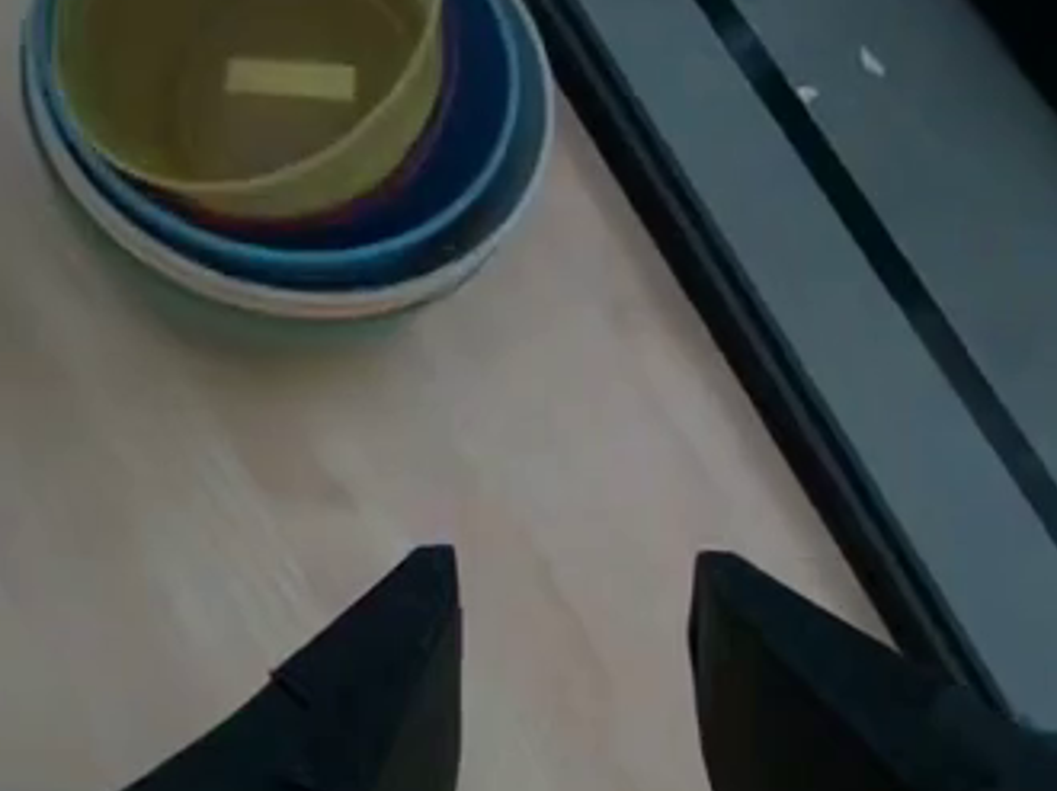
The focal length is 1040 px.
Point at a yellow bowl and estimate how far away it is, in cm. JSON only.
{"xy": [245, 11], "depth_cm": 36.6}
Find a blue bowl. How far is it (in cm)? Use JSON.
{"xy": [366, 257], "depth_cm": 32.8}
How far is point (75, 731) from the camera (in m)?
0.327
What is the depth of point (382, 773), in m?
0.064
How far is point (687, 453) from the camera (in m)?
0.441
